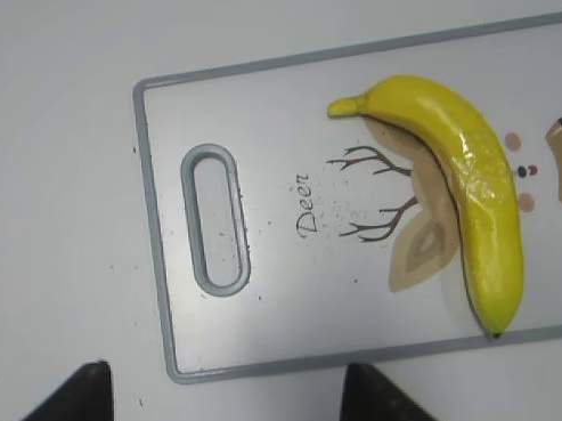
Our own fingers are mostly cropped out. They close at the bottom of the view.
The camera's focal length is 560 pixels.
fingertip-to-banana near column 414, row 103 distance (cm): 30
